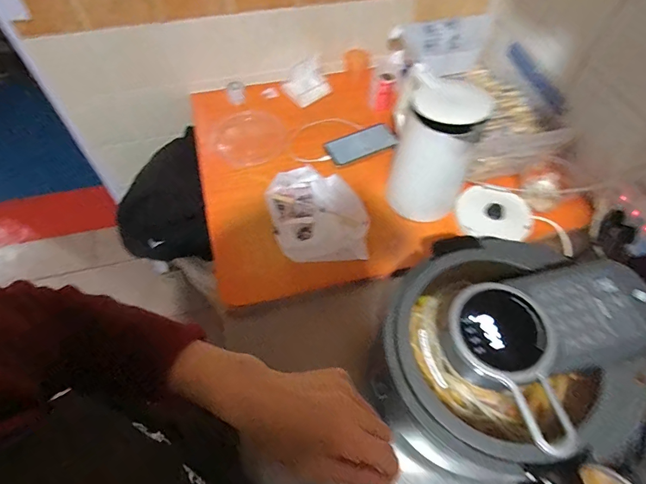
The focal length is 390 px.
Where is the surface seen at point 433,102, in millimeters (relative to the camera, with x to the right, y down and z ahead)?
(183, -231, 652)

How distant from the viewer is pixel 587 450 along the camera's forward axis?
0.442 m

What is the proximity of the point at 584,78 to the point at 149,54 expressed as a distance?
0.947 m

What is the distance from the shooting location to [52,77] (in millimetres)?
911

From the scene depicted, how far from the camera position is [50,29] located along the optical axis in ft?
2.679

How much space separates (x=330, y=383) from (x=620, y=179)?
739mm

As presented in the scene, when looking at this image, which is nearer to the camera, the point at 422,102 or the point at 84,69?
the point at 422,102

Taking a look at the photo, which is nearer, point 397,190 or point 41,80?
point 397,190

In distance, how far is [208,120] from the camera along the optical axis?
94.4cm

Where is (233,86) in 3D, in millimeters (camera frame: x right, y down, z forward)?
(-220, -385, 982)

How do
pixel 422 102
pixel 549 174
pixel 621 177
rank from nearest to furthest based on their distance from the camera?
pixel 422 102 < pixel 621 177 < pixel 549 174

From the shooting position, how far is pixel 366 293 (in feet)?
2.473

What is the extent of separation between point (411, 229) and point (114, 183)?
0.889 m

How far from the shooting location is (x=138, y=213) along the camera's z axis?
43.19 inches

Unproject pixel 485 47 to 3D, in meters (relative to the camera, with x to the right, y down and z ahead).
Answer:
(0.441, -0.527, 1.066)

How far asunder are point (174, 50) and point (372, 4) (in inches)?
19.35

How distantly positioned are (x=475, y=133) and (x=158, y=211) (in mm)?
844

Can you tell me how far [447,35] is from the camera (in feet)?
3.182

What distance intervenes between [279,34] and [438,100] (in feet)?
1.658

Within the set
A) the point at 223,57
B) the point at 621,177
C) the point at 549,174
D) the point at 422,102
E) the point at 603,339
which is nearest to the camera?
the point at 603,339

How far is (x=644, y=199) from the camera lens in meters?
0.711

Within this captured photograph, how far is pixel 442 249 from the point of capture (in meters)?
0.582

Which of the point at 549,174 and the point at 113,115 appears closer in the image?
the point at 549,174
